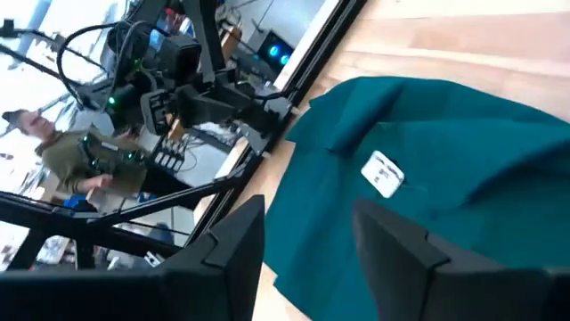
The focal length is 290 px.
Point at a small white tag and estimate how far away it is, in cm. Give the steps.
Position in the image: (380, 172)
Edges: (373, 185), (392, 162)
Apparent size = sqrt((392 - 373)^2 + (185 - 162)^2) = 30 px
Physical size: about 3.4 cm
Distance from the camera = focal length * physical size / apparent size = 290 * 3.4 / 30 = 32.9 cm
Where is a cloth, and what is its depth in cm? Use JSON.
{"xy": [477, 148], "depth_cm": 23.7}
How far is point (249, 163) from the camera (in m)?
0.61
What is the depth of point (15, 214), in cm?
49.7
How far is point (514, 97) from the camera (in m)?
0.26
